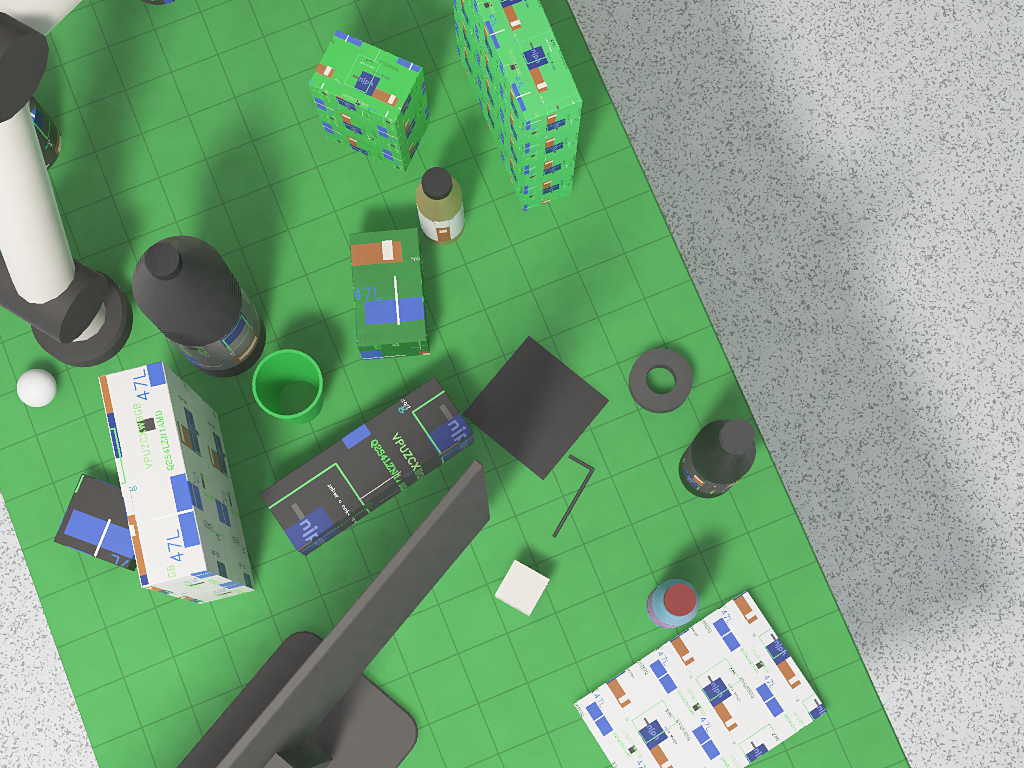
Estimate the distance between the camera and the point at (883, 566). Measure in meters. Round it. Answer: 2.3
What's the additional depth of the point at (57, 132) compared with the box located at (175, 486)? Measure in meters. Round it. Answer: 0.3
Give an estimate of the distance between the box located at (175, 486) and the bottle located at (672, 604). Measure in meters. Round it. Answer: 0.5
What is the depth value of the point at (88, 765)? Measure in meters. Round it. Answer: 2.3
